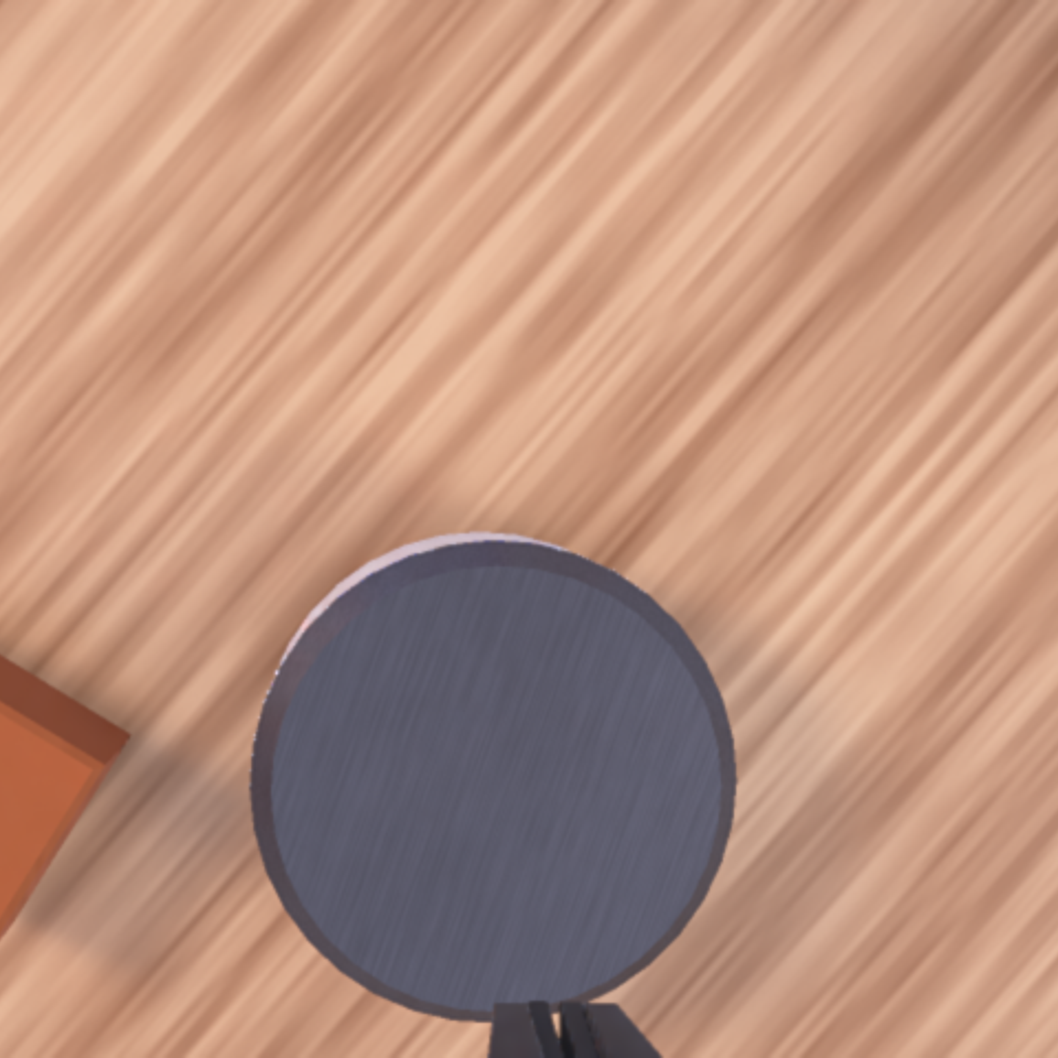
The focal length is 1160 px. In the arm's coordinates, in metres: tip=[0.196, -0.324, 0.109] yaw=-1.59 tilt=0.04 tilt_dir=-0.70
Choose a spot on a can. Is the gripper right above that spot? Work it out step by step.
Can: pixel (490, 776)
Spot straight below the gripper: (465, 773)
Offset right in the picture: about 0.004 m
Offset up in the picture: about -0.001 m
Picture right, in the arm's axes = (cos(yaw), sin(yaw)) = (cos(-1.59), sin(-1.59)) = (-0.019, -1.000)
Picture up, in the arm's axes = (-sin(yaw), cos(yaw)) = (1.000, -0.019)
Move = offset right * picture right + offset up * picture up = 0.004 * (-0.019, -1.000) + (-0.001) * (1.000, -0.019) = (-0.001, -0.004) m
Target = tip + move = (0.196, -0.324) + (-0.001, -0.004) = (0.195, -0.328) m
Length of the move = sqrt((-0.001)^2 + (-0.004)^2) = 0.004 m
Lined up (within 0.02 m)? 0.004 < 0.02, so yes
